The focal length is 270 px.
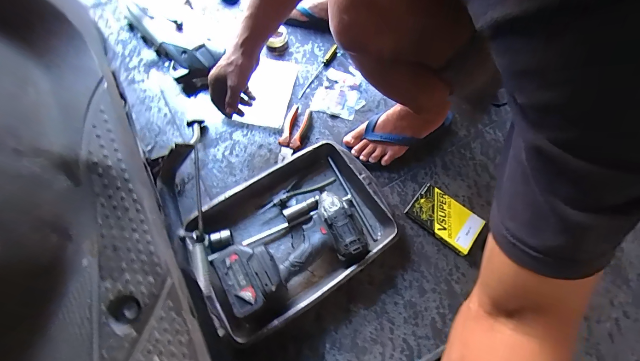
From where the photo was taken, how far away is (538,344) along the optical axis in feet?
0.748

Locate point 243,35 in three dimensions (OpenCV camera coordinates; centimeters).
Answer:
(-13.0, -24.6, 46.0)

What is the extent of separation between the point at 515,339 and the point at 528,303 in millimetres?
38

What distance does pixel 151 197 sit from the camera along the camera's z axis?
213 mm

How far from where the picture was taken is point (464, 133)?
24.85 inches

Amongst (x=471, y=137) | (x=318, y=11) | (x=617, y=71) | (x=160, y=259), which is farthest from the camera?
(x=318, y=11)

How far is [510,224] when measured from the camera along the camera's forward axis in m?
0.208

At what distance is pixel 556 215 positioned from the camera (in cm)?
17.4

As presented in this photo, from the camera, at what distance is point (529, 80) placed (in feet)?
0.556

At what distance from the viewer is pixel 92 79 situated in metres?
0.216

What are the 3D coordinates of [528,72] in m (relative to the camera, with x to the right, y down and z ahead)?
(0.130, -0.067, 0.169)

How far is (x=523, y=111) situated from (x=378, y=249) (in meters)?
0.344

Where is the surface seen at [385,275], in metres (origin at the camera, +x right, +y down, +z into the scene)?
(0.121, 0.177, 0.504)

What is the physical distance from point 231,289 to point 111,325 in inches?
9.38

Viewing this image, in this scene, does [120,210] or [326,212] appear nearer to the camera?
[120,210]

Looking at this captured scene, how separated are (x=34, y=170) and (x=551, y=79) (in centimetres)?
33.0

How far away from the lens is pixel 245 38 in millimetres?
462

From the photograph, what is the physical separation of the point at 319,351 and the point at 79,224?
40.4 centimetres

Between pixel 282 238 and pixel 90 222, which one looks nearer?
pixel 90 222

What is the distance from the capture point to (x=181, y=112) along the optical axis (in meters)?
0.639

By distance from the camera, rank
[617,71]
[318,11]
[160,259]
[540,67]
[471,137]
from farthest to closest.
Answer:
[318,11] > [471,137] > [160,259] > [540,67] > [617,71]

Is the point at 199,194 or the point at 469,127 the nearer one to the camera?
the point at 199,194

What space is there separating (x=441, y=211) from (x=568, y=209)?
0.377 metres
